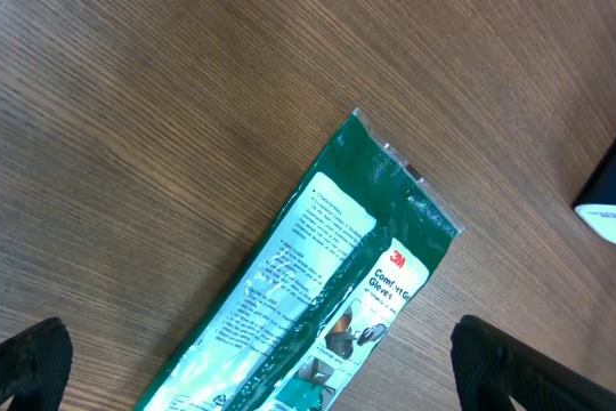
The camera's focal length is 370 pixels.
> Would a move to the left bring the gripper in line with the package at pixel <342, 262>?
No.
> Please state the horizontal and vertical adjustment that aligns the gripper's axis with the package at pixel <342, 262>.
Right by 0.051 metres, down by 0.062 metres.
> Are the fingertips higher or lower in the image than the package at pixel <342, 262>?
Lower.
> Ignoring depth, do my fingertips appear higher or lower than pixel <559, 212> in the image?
Lower.
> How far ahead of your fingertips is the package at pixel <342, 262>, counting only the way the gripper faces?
0.124 metres.
